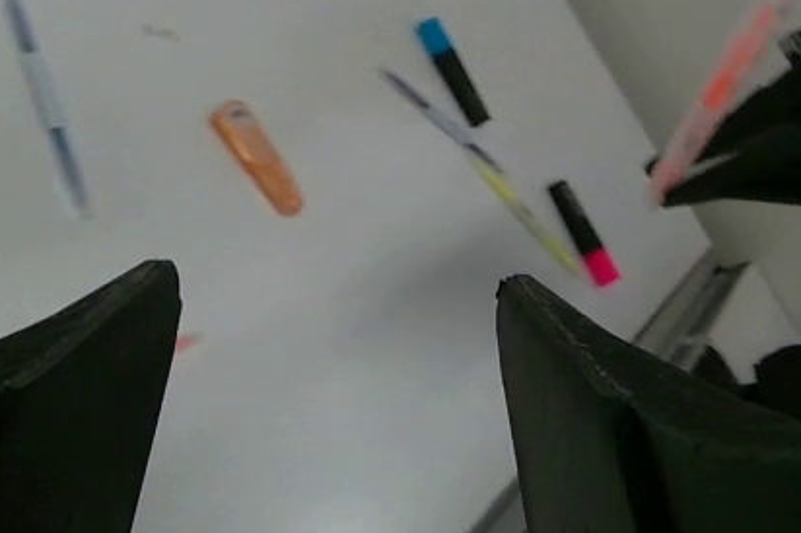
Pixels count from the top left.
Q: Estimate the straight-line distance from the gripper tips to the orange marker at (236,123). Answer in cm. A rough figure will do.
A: The gap between the jaw tips and the orange marker at (236,123) is about 36 centimetres.
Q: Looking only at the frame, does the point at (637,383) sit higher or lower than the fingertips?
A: In the frame, the point at (637,383) appears lower than the fingertips.
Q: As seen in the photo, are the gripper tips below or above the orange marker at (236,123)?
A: The gripper tips appear below the orange marker at (236,123) in the photo.
